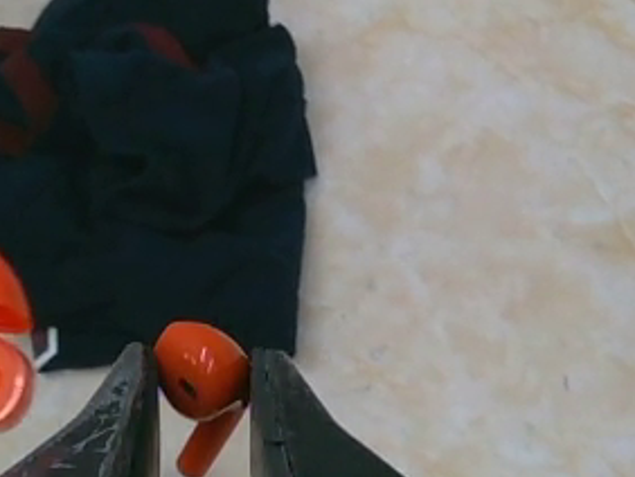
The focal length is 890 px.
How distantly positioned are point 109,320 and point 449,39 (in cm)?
27.7

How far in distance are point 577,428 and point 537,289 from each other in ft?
0.245

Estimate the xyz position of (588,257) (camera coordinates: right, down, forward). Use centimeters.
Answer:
(14.1, 1.0, 47.6)

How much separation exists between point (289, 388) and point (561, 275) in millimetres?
370

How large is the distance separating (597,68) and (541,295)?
0.164 metres

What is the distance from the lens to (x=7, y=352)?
18.5 centimetres

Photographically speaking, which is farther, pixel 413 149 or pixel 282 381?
pixel 413 149

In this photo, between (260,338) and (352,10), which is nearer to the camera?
(260,338)

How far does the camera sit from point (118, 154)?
41.6 centimetres

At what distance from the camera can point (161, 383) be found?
0.451ft

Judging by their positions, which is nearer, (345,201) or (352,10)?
(345,201)

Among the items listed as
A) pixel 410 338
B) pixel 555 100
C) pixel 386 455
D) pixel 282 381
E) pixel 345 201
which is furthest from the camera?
pixel 555 100

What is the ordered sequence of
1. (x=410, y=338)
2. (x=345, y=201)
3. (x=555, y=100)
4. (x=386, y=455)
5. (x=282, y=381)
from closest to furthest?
(x=282, y=381) → (x=386, y=455) → (x=410, y=338) → (x=345, y=201) → (x=555, y=100)

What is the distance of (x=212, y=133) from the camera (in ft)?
1.413

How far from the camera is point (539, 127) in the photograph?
0.519m

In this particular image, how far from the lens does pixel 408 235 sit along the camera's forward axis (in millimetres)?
477

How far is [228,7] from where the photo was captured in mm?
476

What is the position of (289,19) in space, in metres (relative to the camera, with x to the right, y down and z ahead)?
(-0.018, -0.137, 0.555)

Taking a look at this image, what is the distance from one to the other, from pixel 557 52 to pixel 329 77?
0.460 feet

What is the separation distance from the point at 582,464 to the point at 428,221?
14.5 centimetres

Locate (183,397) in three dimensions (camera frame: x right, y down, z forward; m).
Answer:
(-0.022, 0.025, 0.139)

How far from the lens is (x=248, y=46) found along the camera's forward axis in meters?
0.477

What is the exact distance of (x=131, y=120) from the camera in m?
0.430
